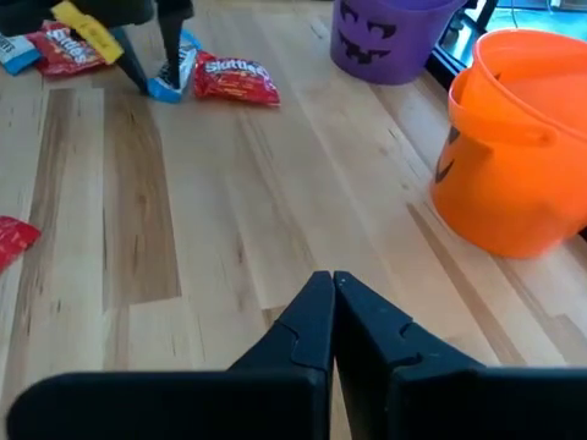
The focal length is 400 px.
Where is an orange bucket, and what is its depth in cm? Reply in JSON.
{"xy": [569, 102], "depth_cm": 31.3}
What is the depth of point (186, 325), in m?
0.225
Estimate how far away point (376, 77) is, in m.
0.436
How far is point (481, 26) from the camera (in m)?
2.897
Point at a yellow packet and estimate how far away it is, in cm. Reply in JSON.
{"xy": [88, 32], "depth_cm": 30.4}
